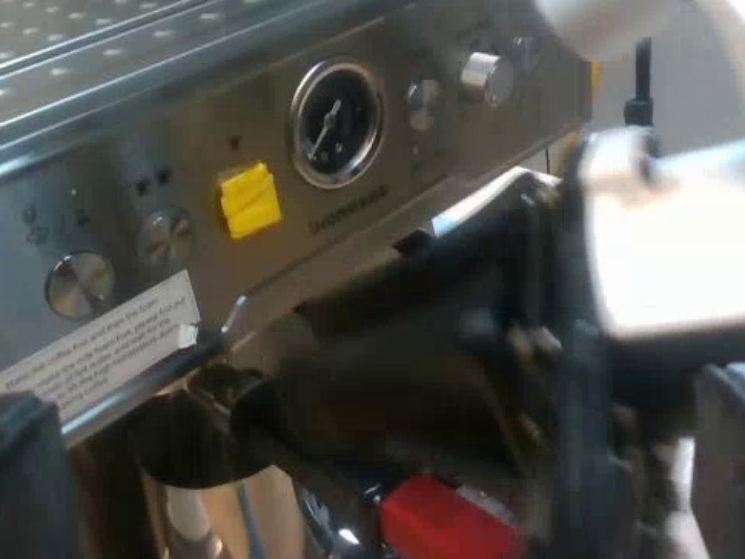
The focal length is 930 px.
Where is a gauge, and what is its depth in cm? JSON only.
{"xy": [338, 109], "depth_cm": 31.8}
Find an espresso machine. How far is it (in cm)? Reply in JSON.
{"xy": [140, 131], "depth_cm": 26.5}
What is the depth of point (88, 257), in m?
0.262
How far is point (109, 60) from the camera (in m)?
0.266
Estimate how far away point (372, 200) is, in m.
0.341
